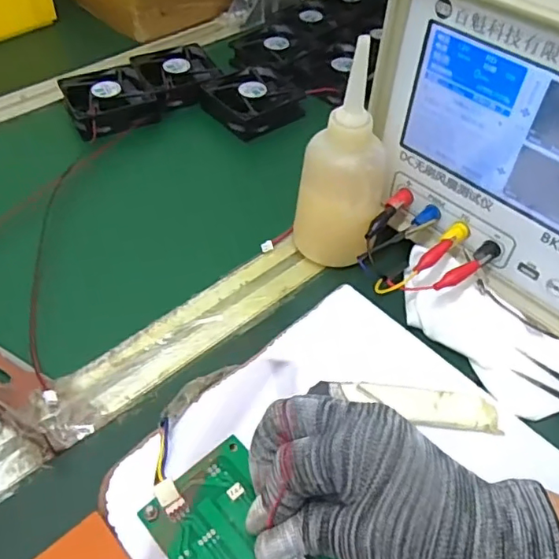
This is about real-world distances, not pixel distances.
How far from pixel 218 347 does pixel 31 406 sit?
0.121m

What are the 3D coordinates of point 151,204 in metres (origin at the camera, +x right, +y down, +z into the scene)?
(-0.127, -0.075, 0.542)

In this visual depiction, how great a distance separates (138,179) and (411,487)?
1.309 feet

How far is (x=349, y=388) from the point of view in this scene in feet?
1.089

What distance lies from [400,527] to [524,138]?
232 millimetres

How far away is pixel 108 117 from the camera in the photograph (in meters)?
0.527

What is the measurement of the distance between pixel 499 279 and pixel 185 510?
0.258 m

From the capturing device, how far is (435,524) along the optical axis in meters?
0.229

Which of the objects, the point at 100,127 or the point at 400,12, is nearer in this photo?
the point at 400,12

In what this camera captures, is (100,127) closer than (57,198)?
No

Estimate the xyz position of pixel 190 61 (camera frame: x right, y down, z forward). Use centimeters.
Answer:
(-9.6, -23.6, 59.3)

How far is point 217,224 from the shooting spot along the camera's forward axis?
1.956 feet

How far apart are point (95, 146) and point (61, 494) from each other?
0.315 m

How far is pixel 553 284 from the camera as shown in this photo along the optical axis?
359 millimetres

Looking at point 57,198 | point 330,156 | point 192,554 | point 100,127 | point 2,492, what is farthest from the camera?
point 100,127

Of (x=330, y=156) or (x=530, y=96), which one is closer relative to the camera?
(x=530, y=96)

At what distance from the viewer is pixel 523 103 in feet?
1.034

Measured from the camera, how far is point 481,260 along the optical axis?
369 mm

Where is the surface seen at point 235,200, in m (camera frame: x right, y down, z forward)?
(-0.049, -0.088, 0.608)

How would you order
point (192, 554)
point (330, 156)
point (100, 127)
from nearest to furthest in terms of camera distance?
point (192, 554)
point (330, 156)
point (100, 127)

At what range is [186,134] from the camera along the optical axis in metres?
0.566

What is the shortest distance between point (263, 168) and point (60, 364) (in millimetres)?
307

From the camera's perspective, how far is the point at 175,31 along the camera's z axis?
0.658 meters
